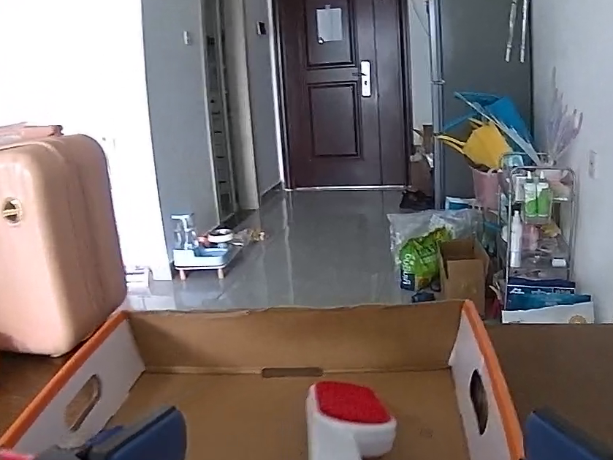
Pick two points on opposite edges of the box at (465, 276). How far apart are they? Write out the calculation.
Real size: about 19.3 cm
Edges: (440, 276), (486, 276)
Size in the image = 486 - 440 = 46 px
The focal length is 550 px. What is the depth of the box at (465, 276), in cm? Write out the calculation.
Depth = focal length * real size / size in the image = 550 * 19.3 / 46 = 230.8 cm
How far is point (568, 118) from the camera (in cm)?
198.2
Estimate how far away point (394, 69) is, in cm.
441.1
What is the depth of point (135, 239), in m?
2.871
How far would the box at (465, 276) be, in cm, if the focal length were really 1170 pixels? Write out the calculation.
Depth = focal length * real size / size in the image = 1170 * 19.3 / 46 = 490.9 cm
